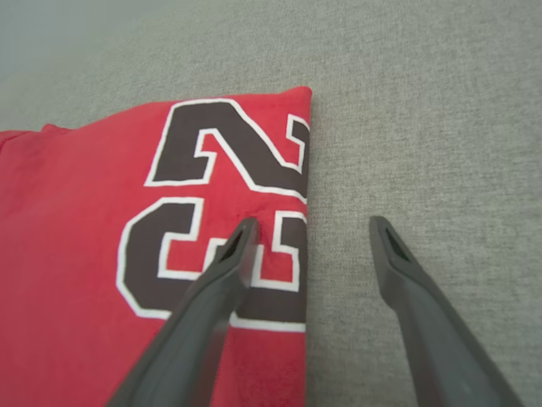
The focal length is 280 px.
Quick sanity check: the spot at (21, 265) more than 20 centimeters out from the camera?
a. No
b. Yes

a

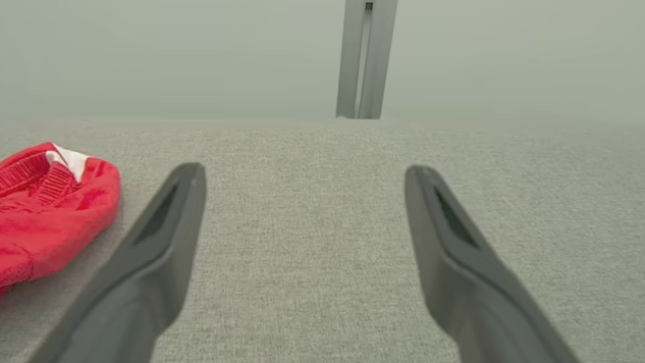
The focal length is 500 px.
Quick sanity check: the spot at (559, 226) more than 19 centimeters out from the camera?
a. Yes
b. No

a

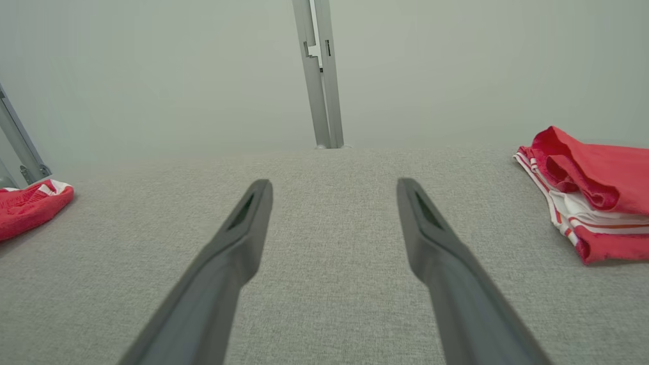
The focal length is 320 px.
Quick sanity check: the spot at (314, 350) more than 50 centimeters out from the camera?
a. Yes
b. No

b

